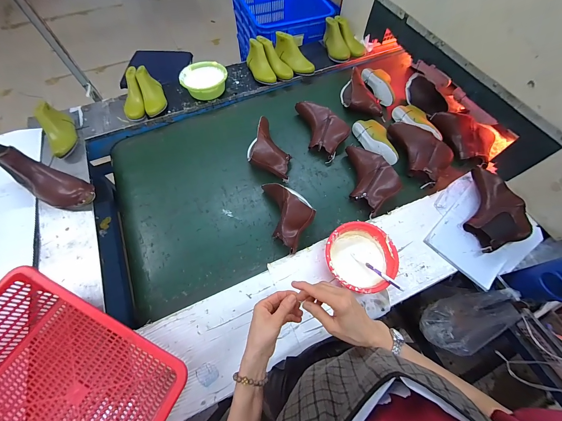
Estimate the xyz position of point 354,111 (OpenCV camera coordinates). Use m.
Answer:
(0.309, -0.417, 0.993)

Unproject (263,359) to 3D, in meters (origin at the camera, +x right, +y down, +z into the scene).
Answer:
(-0.030, 0.260, 0.414)

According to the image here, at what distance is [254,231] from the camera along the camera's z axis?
781mm

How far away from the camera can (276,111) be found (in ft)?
3.304

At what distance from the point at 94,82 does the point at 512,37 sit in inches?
109.04

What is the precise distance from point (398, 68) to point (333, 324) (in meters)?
1.307

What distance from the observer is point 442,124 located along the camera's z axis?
0.913 meters

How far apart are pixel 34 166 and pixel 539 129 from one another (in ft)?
4.909

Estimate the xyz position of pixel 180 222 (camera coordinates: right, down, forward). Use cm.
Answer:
(-33.8, 4.1, 79.6)

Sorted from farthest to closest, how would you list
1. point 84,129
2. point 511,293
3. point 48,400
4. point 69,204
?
point 84,129
point 69,204
point 511,293
point 48,400

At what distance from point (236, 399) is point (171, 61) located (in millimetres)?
1502

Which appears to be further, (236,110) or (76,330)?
(236,110)

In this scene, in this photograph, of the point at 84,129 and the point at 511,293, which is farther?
the point at 84,129

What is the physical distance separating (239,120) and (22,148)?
78.1 centimetres

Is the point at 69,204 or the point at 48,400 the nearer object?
the point at 48,400

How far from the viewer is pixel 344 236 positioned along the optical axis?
27.39 inches

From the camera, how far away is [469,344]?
786 millimetres

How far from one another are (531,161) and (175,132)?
1.245 metres

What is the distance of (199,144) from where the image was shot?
96.2 cm

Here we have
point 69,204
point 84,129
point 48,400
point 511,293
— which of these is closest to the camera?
point 48,400

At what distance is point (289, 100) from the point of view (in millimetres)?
1045

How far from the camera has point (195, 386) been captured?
56.7cm

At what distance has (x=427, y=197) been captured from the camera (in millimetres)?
798
